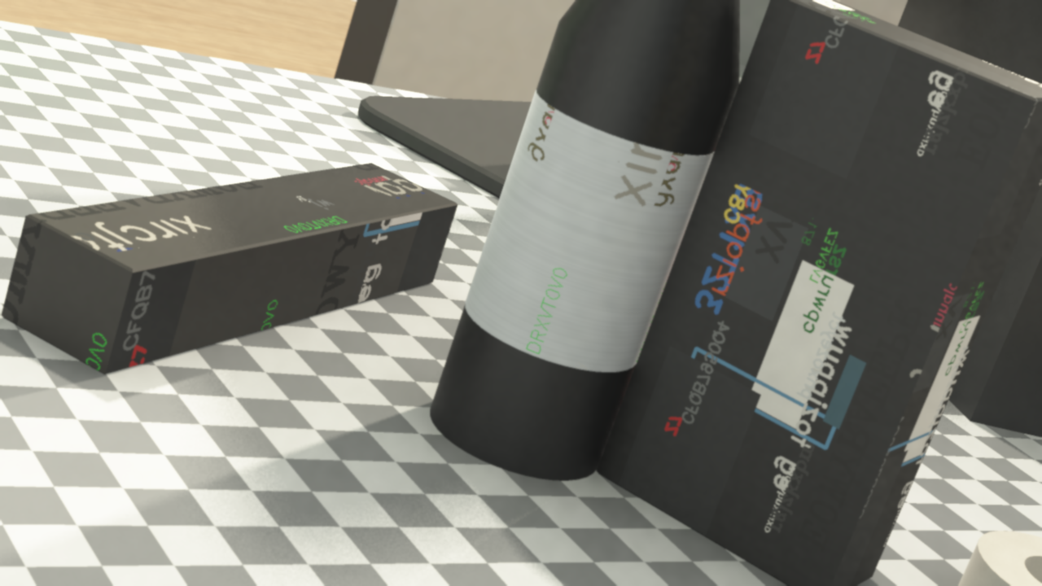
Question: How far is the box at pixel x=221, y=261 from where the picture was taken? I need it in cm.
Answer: The box at pixel x=221, y=261 sits about 58.0 cm away.

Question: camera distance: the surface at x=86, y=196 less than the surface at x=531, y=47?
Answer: yes

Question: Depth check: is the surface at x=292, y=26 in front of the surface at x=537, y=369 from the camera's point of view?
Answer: no

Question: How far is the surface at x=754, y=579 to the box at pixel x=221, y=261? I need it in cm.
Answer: 19.7 cm or so.

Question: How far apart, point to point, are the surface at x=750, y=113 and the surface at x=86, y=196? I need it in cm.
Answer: I'd say 27.6 cm.

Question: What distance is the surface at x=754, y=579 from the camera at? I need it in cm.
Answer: Estimated at 56.2 cm.

